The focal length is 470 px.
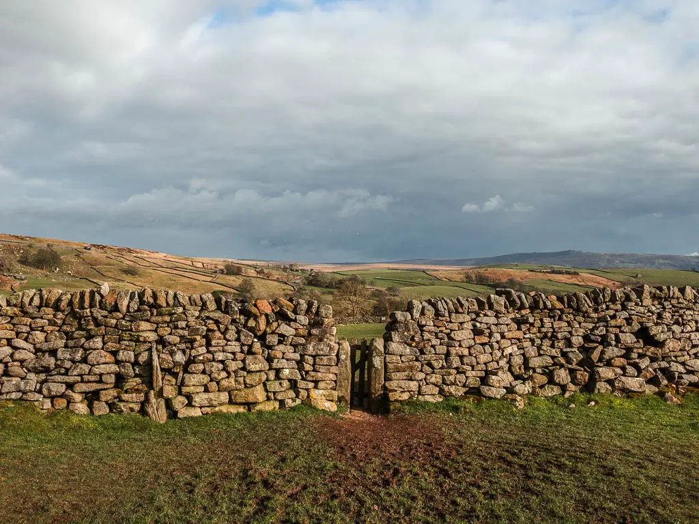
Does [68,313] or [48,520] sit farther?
[68,313]

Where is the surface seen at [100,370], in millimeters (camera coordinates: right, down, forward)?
(-6450, 2822, 12102)

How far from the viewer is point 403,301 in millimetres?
40688

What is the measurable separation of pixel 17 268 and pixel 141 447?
35403mm

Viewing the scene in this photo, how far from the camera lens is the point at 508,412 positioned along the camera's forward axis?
1316cm

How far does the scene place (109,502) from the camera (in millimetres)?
7602

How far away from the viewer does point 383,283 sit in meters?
74.2

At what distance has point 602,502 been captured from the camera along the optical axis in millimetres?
7723

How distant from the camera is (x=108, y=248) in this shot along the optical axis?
64188 mm

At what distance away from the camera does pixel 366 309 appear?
39.8 m

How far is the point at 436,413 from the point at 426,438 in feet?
6.94

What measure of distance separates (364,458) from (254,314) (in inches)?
208

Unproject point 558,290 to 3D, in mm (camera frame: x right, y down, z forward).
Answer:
(24093, 3352, 53938)

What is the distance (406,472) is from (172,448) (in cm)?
512

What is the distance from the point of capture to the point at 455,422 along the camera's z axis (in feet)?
40.3

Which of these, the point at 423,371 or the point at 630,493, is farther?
the point at 423,371

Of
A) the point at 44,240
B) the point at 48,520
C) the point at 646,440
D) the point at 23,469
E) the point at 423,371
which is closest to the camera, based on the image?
the point at 48,520

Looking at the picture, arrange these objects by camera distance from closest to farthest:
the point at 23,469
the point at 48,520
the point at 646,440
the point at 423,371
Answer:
the point at 48,520 < the point at 23,469 < the point at 646,440 < the point at 423,371

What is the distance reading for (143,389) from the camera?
12188mm

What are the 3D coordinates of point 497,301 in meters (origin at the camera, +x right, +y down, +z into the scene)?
(4.71, 1.25, 14.81)

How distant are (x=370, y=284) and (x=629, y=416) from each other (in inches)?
2092

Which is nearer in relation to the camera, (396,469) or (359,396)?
(396,469)

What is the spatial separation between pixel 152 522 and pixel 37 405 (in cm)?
667
